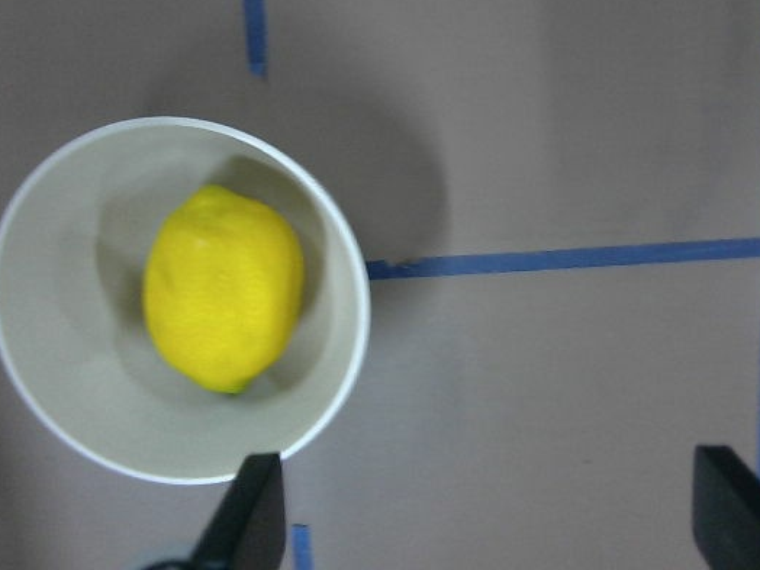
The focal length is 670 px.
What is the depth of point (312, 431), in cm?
27.2
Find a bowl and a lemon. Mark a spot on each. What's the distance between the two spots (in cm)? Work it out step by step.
Bowl: at (80, 222), depth: about 29.3 cm
Lemon: at (222, 273), depth: about 27.0 cm
Offset across the image: about 7.2 cm
Depth offset = 29.3 - 27.0 = 2.3 cm
Straight-line distance = sqrt(offset across the image^2 + depth offset^2) = sqrt(7.2^2 + 2.3^2) = 7.6 cm
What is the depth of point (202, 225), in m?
0.273
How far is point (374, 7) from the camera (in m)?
0.308
